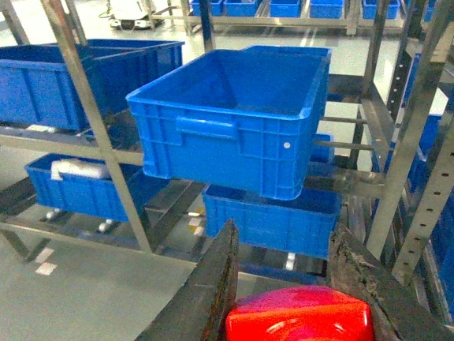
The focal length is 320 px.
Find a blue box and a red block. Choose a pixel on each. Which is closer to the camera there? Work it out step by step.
Blue box: pixel (221, 121), depth ≈ 51.7 cm
Red block: pixel (307, 312), depth ≈ 6.6 cm
Comparison: 6.6 < 51.7
Closer to the camera: red block
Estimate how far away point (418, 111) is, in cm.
54.7
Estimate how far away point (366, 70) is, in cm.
121.9
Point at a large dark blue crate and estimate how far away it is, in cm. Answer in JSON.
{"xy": [91, 196], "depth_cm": 112.8}
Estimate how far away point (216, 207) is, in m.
1.009
